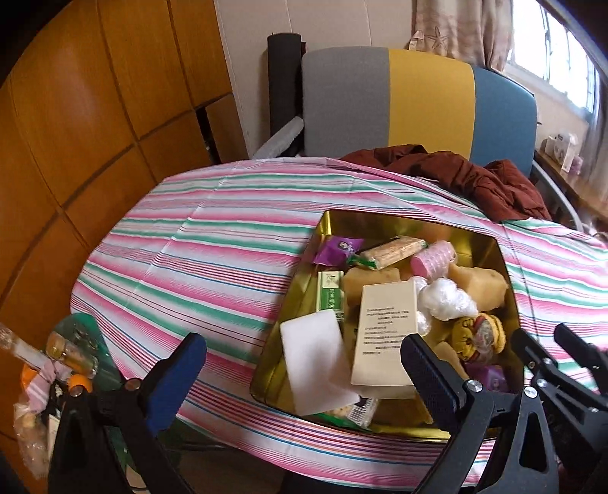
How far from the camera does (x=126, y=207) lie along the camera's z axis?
64.3cm

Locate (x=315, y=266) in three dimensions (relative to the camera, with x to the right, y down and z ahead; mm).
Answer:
(17, 2, 331)

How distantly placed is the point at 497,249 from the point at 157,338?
1.669 feet

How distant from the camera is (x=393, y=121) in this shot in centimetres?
77.2

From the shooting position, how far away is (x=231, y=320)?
0.294m

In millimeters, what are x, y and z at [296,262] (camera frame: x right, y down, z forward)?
(-10, -4, 346)

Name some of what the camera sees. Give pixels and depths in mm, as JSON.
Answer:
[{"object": "cream medicine box", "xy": [384, 323], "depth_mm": 176}, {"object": "gold tin tray", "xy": [331, 224], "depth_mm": 350}]

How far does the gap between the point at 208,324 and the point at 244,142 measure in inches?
54.27

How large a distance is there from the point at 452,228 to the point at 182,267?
43.7cm

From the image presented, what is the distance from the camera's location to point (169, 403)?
6.7 centimetres

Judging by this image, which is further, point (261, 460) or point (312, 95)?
point (312, 95)

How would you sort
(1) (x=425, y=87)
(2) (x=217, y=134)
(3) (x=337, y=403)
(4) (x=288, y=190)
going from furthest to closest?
(2) (x=217, y=134) → (1) (x=425, y=87) → (4) (x=288, y=190) → (3) (x=337, y=403)

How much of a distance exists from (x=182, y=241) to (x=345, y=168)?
39.1cm

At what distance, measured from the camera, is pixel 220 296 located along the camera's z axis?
322mm

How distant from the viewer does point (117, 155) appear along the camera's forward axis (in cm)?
54.7

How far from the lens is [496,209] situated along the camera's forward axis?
1.122ft

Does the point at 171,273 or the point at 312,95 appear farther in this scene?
the point at 312,95

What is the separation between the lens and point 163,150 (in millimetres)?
745
